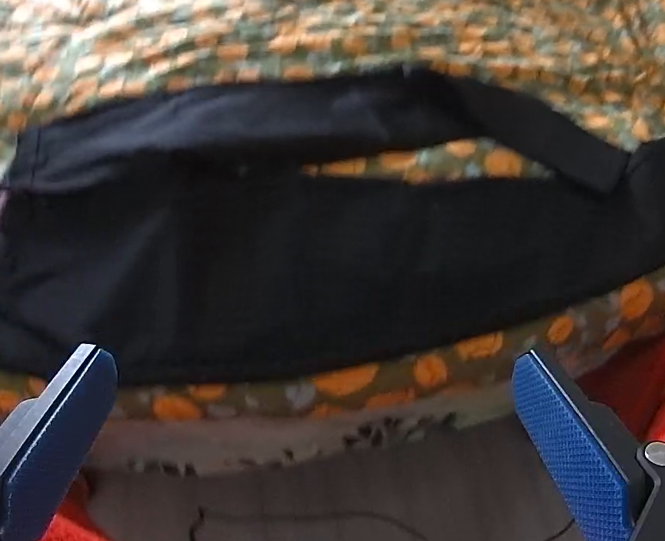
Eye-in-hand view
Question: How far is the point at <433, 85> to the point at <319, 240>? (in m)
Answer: 0.293

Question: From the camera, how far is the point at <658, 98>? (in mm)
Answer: 651

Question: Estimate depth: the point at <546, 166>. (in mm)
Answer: 514

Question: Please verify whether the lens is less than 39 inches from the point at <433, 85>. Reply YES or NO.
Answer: YES

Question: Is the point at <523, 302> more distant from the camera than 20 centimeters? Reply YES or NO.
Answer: YES

